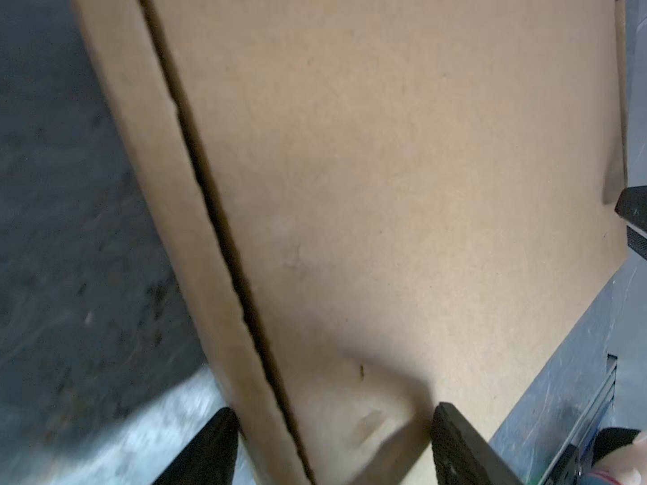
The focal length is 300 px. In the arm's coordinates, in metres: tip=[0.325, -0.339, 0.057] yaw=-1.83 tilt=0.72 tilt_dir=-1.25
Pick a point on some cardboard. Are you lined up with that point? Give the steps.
Cardboard: pixel (392, 230)
Where the gripper would land if it went straight down: (334, 428)
Gap right in the picture: about 0.007 m
Gap up in the picture: about 0.058 m
Picture right, in the arm's axes = (cos(yaw), sin(yaw)) = (cos(-1.83), sin(-1.83)) = (-0.256, -0.967)
Picture up, in the arm's axes = (-sin(yaw), cos(yaw)) = (0.967, -0.256)
Move = gap right * picture right + gap up * picture up = 0.007 * (-0.256, -0.967) + 0.058 * (0.967, -0.256) = (0.054, -0.022) m
Goal = tip + move = (0.325, -0.339) + (0.054, -0.022) = (0.379, -0.361) m
Length of the move = sqrt(0.054^2 + (-0.022)^2) = 0.058 m
Lined up (within 0.02 m)? 0.058 >= 0.02, so no
